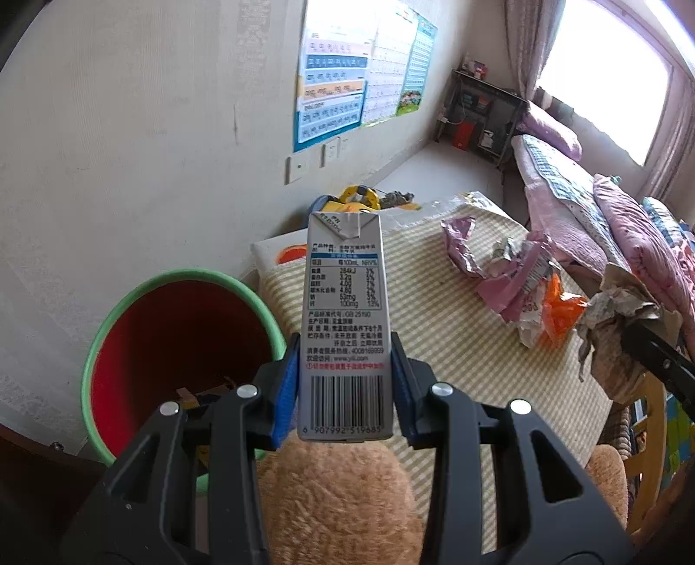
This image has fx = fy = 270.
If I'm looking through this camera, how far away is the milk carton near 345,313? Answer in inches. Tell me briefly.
The milk carton near 345,313 sits 4.4 in from the camera.
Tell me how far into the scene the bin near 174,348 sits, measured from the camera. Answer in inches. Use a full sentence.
Measured from the camera, the bin near 174,348 is 12.1 in away.
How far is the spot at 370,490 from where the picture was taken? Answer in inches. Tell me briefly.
The spot at 370,490 sits 5.0 in from the camera.
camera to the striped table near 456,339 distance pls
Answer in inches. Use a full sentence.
The camera is separated from the striped table near 456,339 by 11.8 in.
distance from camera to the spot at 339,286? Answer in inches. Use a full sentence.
The spot at 339,286 appears at a camera distance of 4.6 in.
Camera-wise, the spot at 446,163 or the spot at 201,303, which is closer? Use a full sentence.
Between the spot at 446,163 and the spot at 201,303, the lens is nearest to the spot at 201,303.
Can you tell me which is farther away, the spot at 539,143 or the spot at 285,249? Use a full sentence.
Of the spot at 539,143 and the spot at 285,249, the one sitting further away is the spot at 539,143.
